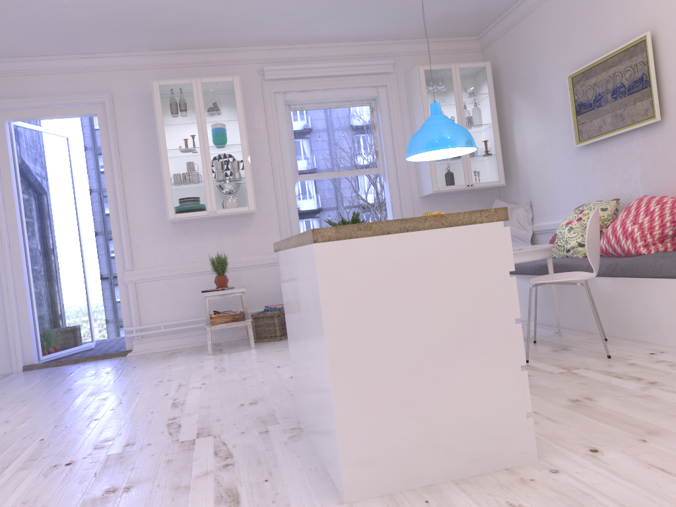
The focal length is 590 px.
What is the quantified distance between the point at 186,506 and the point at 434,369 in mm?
920

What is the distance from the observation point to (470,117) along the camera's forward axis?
19.9 ft

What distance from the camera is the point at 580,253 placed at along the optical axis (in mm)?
4471

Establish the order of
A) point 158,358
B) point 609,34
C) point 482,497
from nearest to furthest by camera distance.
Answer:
point 482,497 < point 609,34 < point 158,358

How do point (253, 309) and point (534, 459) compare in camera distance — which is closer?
point (534, 459)

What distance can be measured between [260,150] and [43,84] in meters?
2.13

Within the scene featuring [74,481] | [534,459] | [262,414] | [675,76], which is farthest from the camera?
[675,76]

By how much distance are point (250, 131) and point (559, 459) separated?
4.79m

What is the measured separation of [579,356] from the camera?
3.35m

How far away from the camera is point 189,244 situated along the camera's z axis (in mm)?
5844

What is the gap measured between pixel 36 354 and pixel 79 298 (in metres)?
0.93

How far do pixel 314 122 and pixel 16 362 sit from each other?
12.3ft

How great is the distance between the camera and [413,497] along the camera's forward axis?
177 centimetres

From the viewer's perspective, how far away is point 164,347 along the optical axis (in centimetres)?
573

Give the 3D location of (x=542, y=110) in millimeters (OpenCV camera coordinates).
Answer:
(1939, -1356, 5556)

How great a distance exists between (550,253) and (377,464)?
2.55 metres

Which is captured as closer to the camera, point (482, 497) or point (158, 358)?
point (482, 497)

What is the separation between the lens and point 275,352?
15.7 ft

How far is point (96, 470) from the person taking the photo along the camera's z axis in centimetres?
238

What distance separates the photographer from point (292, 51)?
6.08 metres

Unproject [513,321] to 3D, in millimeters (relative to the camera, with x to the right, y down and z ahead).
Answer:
(572, 221, 1910)

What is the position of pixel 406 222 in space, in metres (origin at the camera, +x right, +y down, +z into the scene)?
(0.21, -0.10, 1.84)

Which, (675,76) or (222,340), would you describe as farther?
(222,340)
